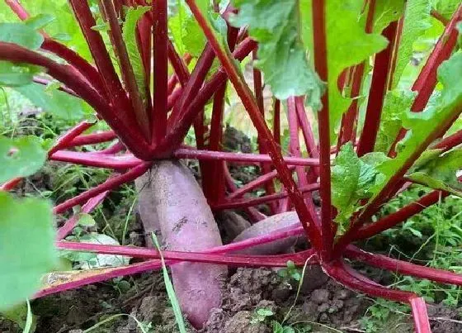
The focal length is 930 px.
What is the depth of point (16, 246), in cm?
60.3
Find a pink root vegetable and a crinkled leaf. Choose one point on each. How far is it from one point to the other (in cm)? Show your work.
Pink root vegetable: at (187, 236), depth ~ 95.8 cm
Crinkled leaf: at (134, 46), depth ~ 93.9 cm
Gap across the image ~ 19.9 cm
Depth gap = 95.8 - 93.9 = 1.9 cm
Straight-line distance = sqrt(gap across the image**2 + depth gap**2) = sqrt(19.9**2 + 1.9**2) = 20.0 cm
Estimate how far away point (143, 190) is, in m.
1.062
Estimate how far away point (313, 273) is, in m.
0.948
